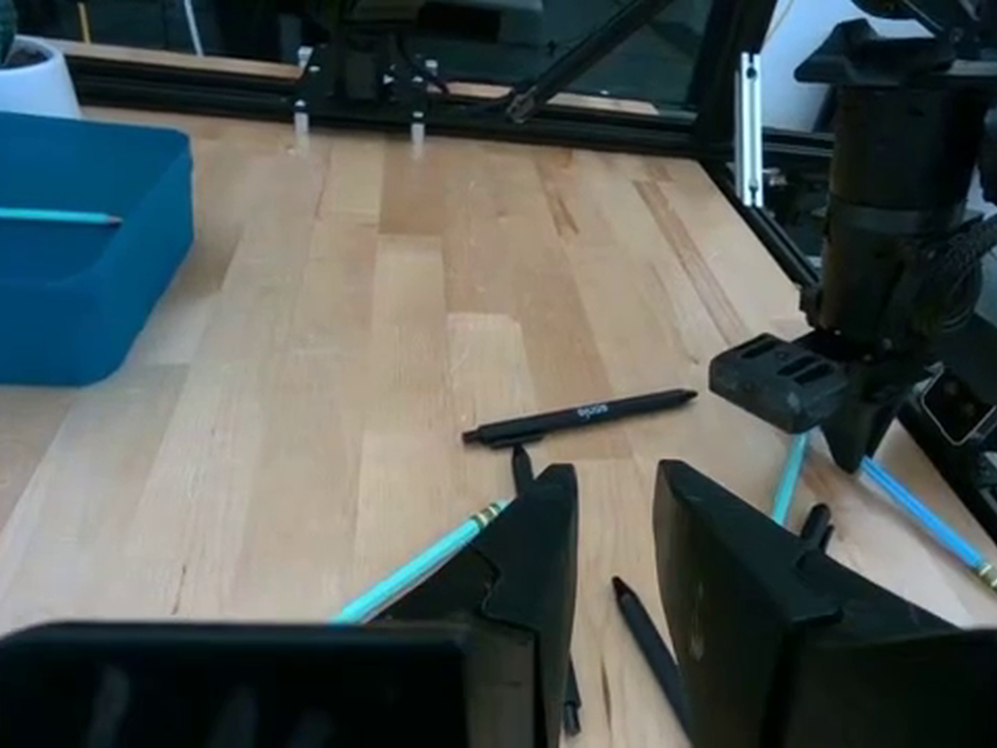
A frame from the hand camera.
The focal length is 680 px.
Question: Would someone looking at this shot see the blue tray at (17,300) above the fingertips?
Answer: yes

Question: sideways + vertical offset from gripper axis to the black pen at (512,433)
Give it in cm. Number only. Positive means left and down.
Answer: 3.0, 9.1

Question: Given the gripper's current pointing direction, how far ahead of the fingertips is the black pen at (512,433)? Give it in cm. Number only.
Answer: 22.5

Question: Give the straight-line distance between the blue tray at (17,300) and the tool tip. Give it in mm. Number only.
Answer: 317

